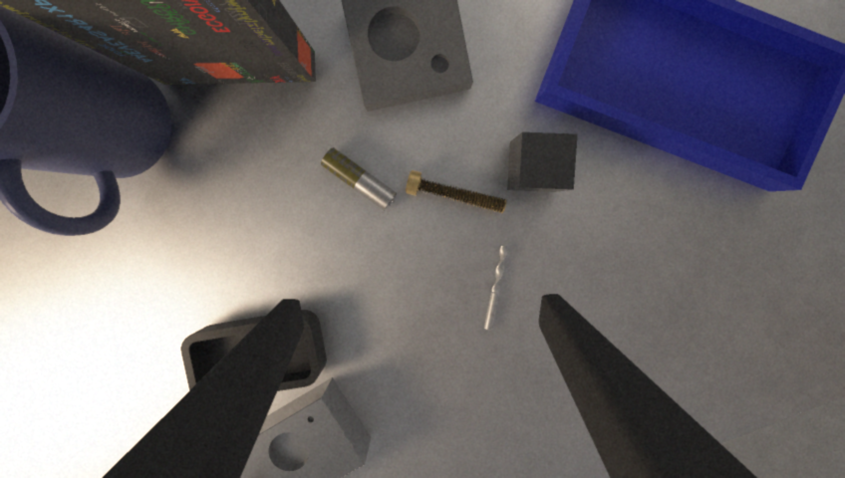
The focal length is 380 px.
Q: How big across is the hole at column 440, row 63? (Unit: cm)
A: Around 1.1 cm
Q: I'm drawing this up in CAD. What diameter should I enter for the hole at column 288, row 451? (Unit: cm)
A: Around 2.5 cm
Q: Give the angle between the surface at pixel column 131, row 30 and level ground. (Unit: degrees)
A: Around 90 degrees
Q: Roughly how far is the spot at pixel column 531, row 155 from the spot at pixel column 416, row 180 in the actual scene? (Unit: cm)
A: Around 7.0 cm
